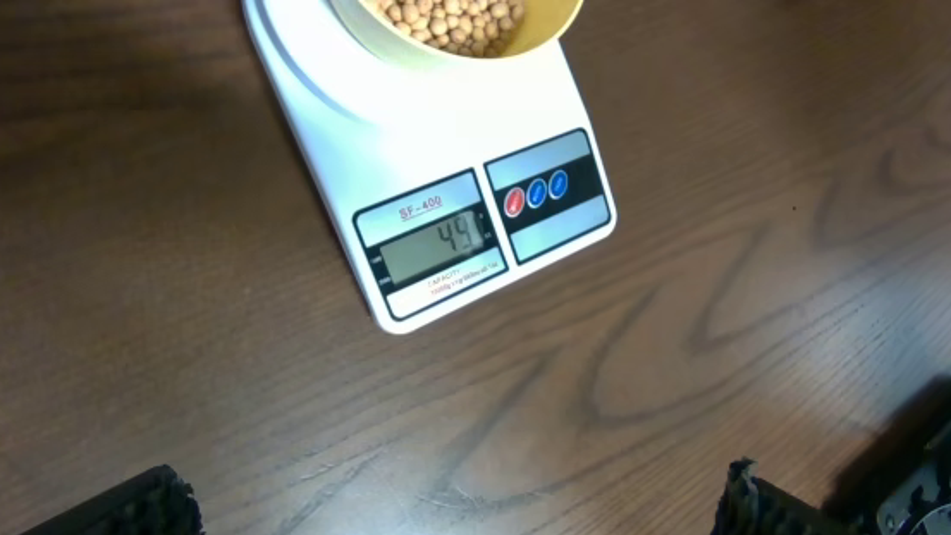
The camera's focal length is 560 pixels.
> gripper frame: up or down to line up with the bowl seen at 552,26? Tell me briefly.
It's up in the gripper's frame.
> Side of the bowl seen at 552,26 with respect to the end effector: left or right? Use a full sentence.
The bowl seen at 552,26 is positioned to the gripper's right.
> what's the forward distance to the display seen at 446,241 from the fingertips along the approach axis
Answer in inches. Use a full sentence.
In the pointing direction, the distance still to close between the jaws and the display seen at 446,241 is 7.6 in.
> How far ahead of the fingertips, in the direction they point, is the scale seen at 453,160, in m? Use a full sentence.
To be level with the scale seen at 453,160, the gripper must still advance 0.208 m.
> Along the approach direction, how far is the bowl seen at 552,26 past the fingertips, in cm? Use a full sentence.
For the fingertips to be even with the bowl seen at 552,26, the arm must advance 19.2 cm.
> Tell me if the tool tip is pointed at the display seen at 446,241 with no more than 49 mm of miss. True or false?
True.
